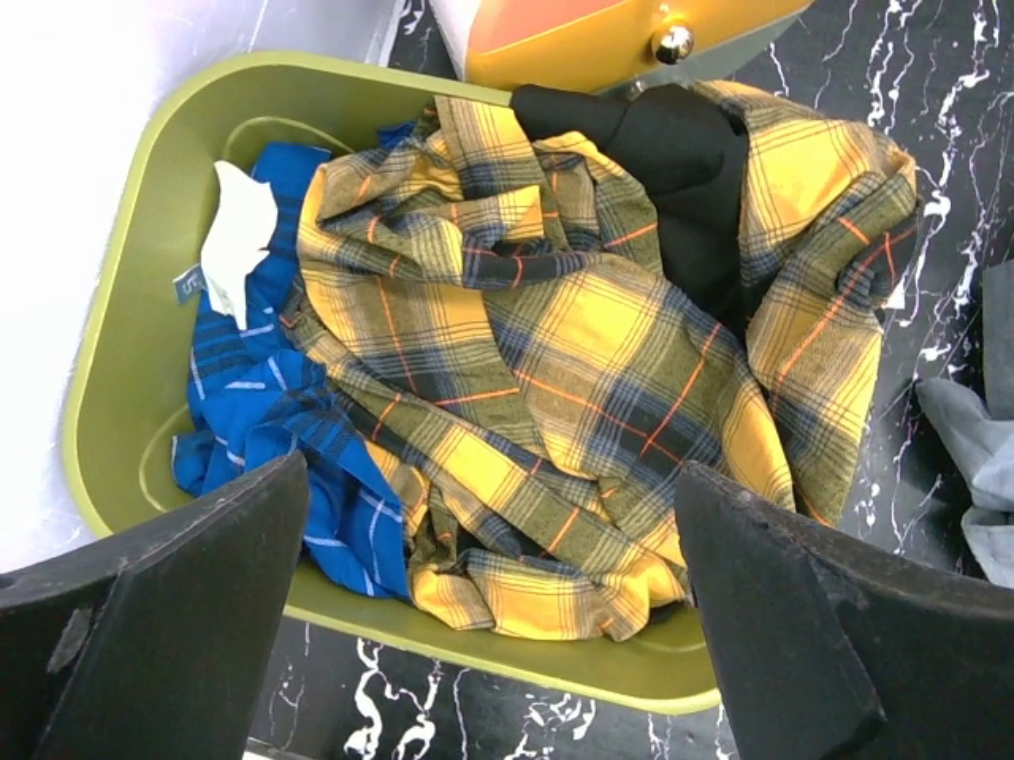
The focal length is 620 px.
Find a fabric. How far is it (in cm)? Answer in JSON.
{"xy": [529, 379], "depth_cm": 37.9}
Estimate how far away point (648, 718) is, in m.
0.454
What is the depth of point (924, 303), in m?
0.456
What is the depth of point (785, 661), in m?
0.089
